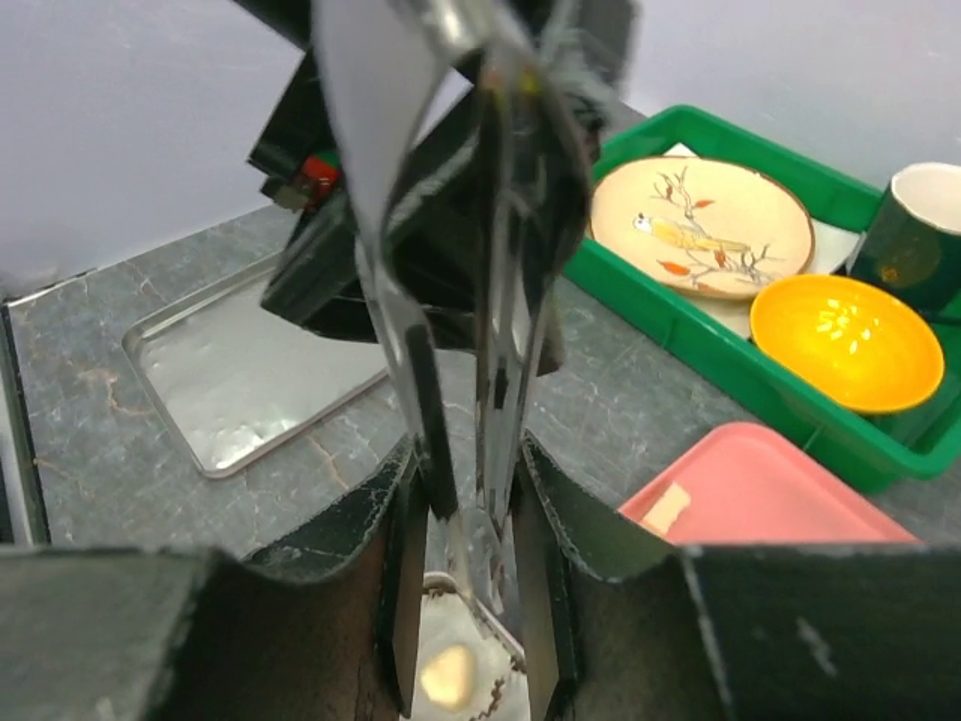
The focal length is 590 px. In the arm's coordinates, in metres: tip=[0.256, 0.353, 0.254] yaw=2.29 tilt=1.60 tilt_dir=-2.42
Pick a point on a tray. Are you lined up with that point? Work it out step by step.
Tray: pixel (234, 379)
Where the gripper would land, going straight down: (470, 443)
Error right in the image ≈ -0.195 m
Error up in the image ≈ 0.217 m
Image right, in the arm's axes = (cos(yaw), sin(yaw)) = (cos(2.29), sin(2.29)) = (-0.659, 0.752)
Image up, in the arm's axes = (-sin(yaw), cos(yaw)) = (-0.752, -0.659)
Move = error right * image right + error up * image up = -0.195 * (-0.659, 0.752) + 0.217 * (-0.752, -0.659) = (-0.035, -0.290) m
Target = tip + move = (0.256, 0.353) + (-0.035, -0.290) = (0.221, 0.063) m
Distance to move = sqrt((-0.035)^2 + (-0.290)^2) = 0.292 m
Lined up (within 0.02 m)? 0.292 >= 0.02, so no
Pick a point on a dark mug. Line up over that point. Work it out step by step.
Dark mug: pixel (909, 251)
Where the gripper would land, going straight down: (470, 443)
Error right in the image ≈ 0.306 m
Error up in the image ≈ 0.248 m
Image right, in the arm's axes = (cos(yaw), sin(yaw)) = (cos(2.29), sin(2.29)) = (-0.659, 0.752)
Image up, in the arm's axes = (-sin(yaw), cos(yaw)) = (-0.752, -0.659)
Move = error right * image right + error up * image up = 0.306 * (-0.659, 0.752) + 0.248 * (-0.752, -0.659) = (-0.388, 0.067) m
Target = tip + move = (0.256, 0.353) + (-0.388, 0.067) = (-0.132, 0.420) m
Distance to move = sqrt((-0.388)^2 + 0.067^2) = 0.394 m
Already lined up (within 0.02 m)? 0.394 >= 0.02, so no
